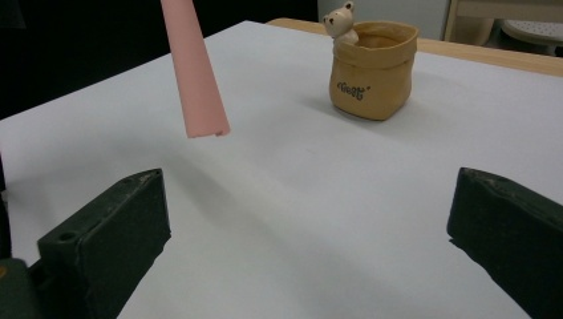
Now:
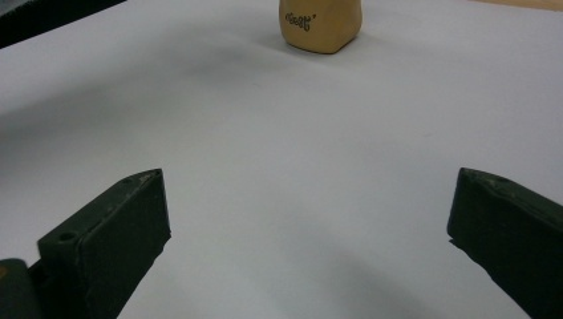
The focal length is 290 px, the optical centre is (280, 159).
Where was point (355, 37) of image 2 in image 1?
[404, 104]
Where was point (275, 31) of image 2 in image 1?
[324, 95]
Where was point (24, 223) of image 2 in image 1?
hidden
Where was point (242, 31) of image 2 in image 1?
[288, 90]
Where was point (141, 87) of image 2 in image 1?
[195, 145]
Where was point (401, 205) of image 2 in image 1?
[481, 302]
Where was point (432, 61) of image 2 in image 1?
[486, 135]
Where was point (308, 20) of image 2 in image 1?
[362, 91]
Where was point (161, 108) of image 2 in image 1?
[217, 170]
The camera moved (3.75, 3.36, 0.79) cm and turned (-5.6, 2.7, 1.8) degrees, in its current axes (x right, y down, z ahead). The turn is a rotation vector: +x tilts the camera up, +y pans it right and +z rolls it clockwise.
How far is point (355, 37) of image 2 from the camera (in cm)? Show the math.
Same point in image 1: (404, 104)
Lens distortion: small
With the camera's turn undone = (404, 104) rotated by (5.6, -2.7, -1.8) degrees = (389, 72)
Parallax in y = 72 - 37 = 35 px
Pixels from centre = 72 - 159 = -87 px
Depth = (focal length × move down - pixels from centre × move ahead) / parallax = (290 × 3.36 - (-87) × 0.79) / 35 = (974.4 - (-68.73)) / 35 = 1043.13 / 35 = 29.8 cm
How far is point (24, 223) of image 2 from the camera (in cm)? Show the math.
Same point in image 1: hidden, so can't triangulate
Estimated depth ≈ 19.9 cm
